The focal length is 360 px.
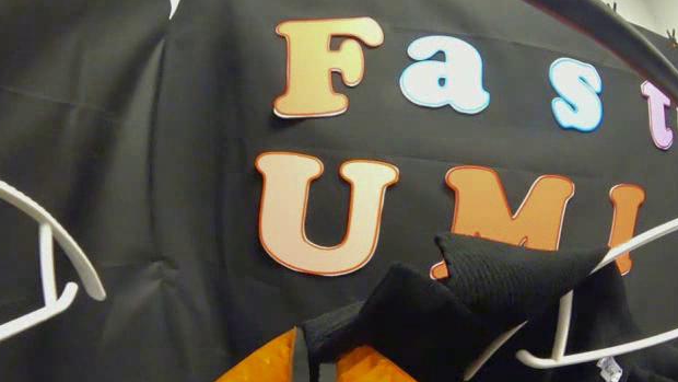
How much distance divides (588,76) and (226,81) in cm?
106.7

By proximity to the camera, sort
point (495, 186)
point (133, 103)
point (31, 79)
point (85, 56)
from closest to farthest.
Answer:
point (31, 79) → point (85, 56) → point (133, 103) → point (495, 186)

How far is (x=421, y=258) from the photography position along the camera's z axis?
0.80m

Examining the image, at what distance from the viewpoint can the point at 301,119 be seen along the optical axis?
0.82 meters

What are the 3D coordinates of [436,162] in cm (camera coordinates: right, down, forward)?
(23.4, -7.4, 80.7)

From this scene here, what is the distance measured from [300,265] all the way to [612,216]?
2.882 feet

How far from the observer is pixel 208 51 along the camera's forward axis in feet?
2.68

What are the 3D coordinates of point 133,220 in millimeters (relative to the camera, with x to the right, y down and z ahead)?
(-444, 80, 667)

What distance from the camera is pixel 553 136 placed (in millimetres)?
810

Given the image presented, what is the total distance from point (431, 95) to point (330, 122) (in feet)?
0.87

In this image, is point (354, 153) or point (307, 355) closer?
point (307, 355)

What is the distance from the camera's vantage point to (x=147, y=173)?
2.346ft

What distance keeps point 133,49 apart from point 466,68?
0.84 m

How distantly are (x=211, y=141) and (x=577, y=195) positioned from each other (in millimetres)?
976

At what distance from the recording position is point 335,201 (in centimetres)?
80.6

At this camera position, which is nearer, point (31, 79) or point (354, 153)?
point (31, 79)

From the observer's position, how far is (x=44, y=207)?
42.3cm

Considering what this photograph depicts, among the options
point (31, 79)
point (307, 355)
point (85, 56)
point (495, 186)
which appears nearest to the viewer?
point (307, 355)

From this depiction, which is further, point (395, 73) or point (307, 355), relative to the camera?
point (395, 73)

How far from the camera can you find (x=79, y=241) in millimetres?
510

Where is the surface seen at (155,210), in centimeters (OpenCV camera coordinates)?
(-42.6, 5.8, 73.8)

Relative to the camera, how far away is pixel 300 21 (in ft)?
2.83

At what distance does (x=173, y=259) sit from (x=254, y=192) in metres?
0.28
